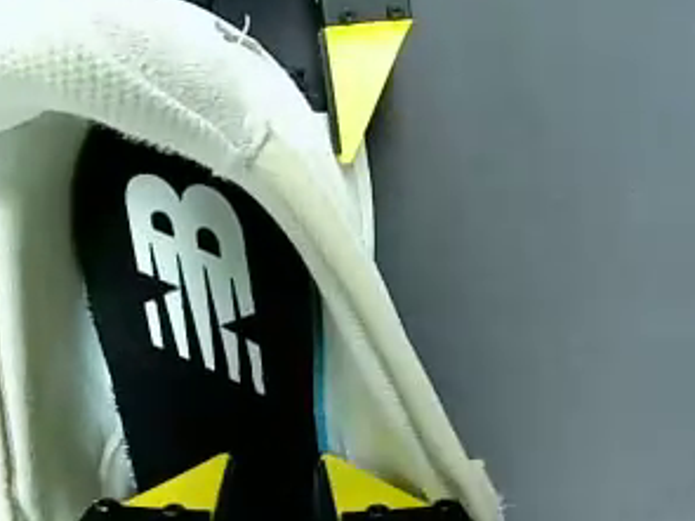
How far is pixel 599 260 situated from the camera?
0.157m

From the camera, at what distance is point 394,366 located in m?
0.090

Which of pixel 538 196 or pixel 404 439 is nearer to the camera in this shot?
pixel 404 439

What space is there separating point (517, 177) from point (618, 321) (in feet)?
0.212

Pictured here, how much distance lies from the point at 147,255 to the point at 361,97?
0.062 meters

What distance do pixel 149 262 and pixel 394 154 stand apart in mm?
82

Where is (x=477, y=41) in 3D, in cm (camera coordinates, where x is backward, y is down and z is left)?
(-14.9, -7.2, -4.5)

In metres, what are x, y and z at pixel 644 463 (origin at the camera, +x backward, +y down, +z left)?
(-0.166, 0.081, -0.126)

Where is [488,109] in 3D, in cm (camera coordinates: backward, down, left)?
(-15.1, -4.9, -4.7)

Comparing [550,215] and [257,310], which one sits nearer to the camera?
[257,310]

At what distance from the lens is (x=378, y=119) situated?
151 millimetres

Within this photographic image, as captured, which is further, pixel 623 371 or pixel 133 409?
pixel 623 371

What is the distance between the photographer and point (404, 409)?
9.3 cm

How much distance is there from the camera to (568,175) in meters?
0.154

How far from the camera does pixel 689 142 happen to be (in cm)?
15.5

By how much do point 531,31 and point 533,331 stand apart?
0.101m

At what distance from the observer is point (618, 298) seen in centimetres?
15.9

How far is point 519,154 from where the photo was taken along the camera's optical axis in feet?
0.502

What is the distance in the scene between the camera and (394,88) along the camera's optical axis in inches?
5.91

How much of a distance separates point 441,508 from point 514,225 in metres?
0.099

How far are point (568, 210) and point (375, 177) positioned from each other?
0.219 ft
